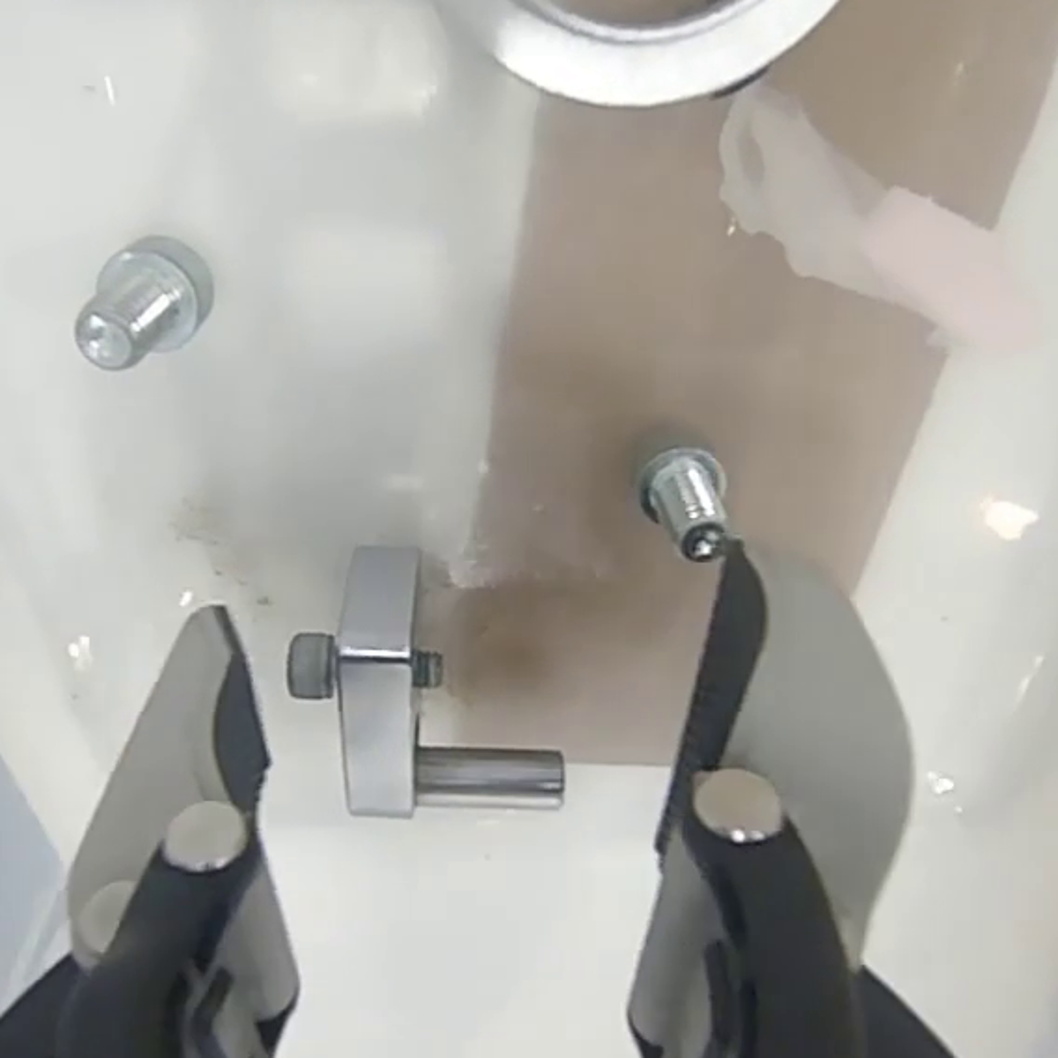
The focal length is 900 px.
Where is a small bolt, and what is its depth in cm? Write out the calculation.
Position in the image: (148, 300)
Opposite edges: (97, 282), (194, 333)
Size in the image = sqrt((194 - 97)**2 + (333 - 282)**2) = 110 px
Physical size ~ 1.3 cm
Distance from the camera = focal length * physical size / size in the image = 900 * 1.3 / 110 = 10.6 cm
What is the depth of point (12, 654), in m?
0.144
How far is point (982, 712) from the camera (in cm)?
16.5
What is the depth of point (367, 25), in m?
0.096
